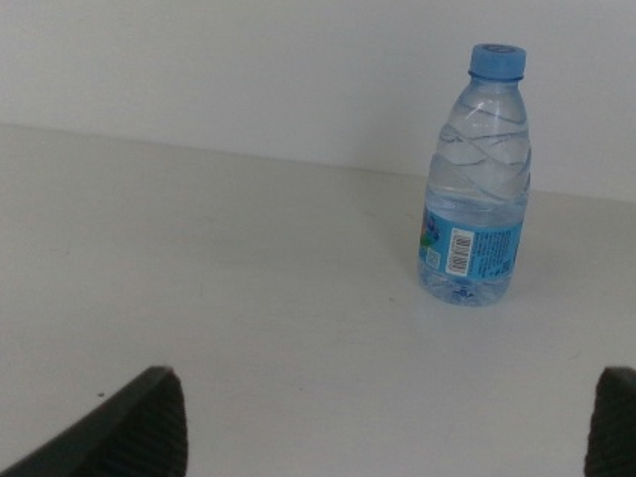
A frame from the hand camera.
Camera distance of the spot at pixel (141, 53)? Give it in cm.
64.5 centimeters.
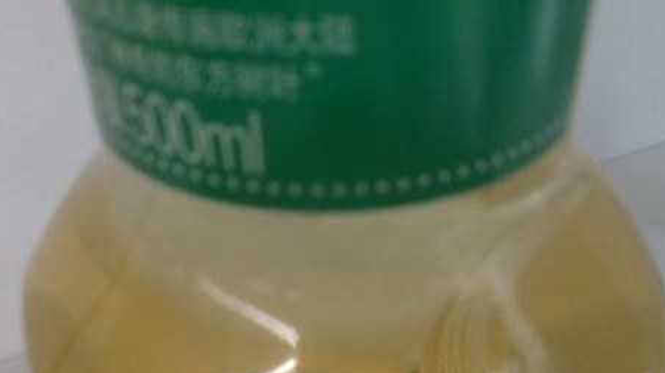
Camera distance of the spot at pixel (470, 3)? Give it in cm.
44.9 centimeters.
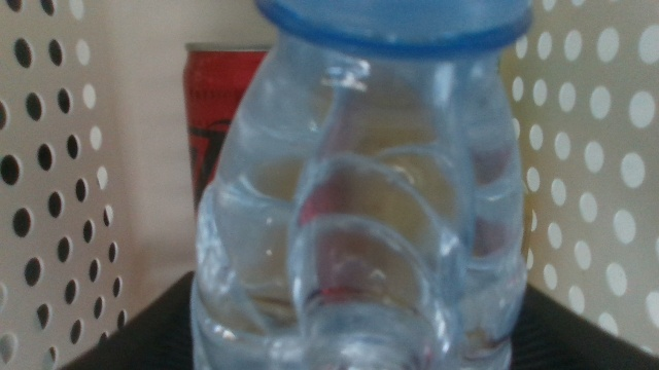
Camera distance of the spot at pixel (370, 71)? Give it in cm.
24.0 centimeters.
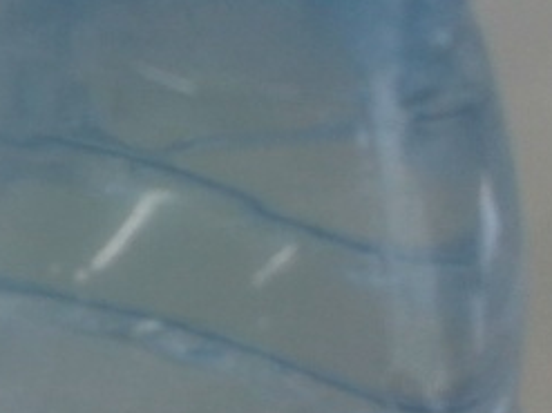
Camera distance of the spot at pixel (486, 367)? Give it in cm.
35.6 centimeters.
